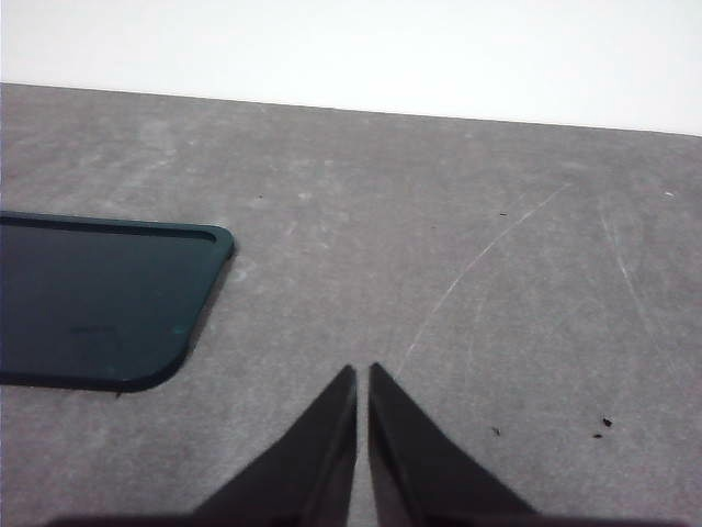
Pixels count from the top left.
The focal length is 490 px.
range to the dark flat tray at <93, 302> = 307 millimeters.
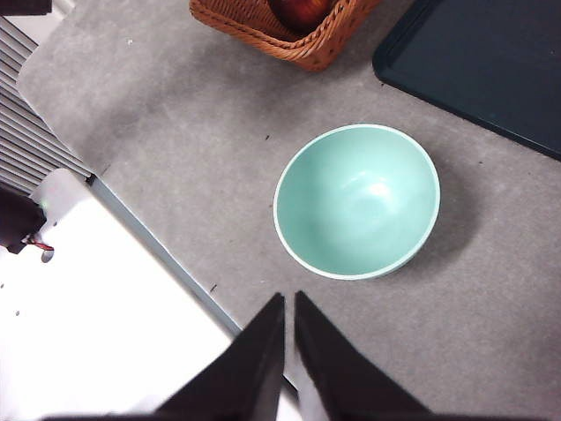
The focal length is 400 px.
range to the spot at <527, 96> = 313 millimeters.
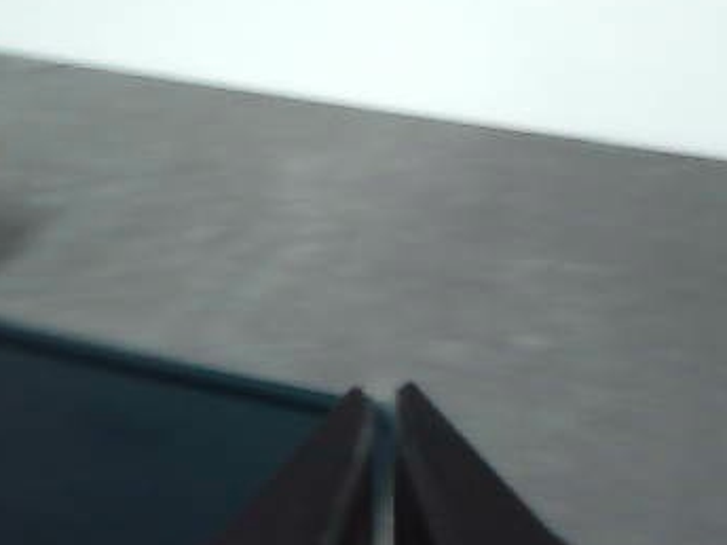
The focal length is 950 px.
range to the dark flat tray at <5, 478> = 417 millimeters.
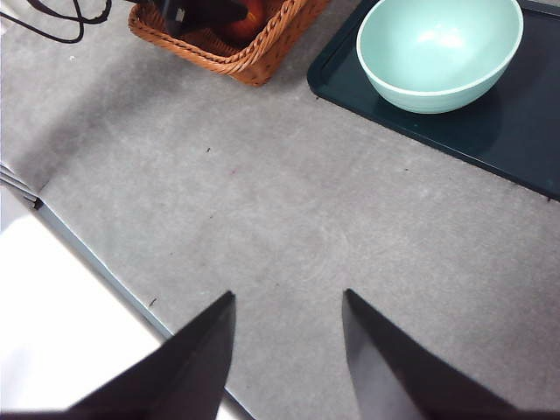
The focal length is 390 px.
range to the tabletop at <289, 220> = 342 millimeters.
